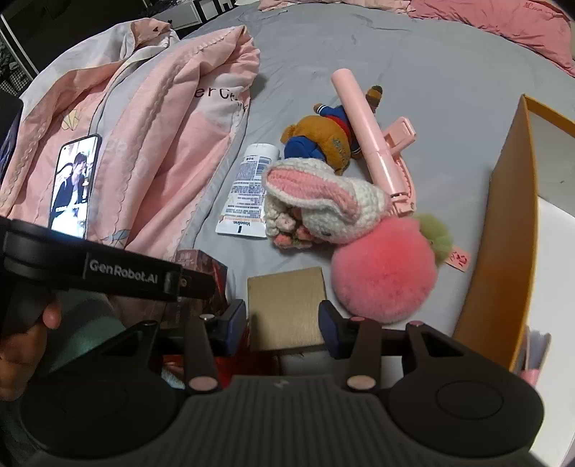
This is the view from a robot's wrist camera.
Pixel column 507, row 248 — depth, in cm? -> 13.5 centimeters.
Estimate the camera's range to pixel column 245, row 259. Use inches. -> 10.7 inches.
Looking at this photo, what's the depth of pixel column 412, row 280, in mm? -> 167 millimeters.
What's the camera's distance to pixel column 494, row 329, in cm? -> 11.1 centimeters.
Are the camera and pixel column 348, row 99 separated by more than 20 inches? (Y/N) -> N.
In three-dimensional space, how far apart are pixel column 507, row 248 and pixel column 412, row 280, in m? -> 0.074 meters.
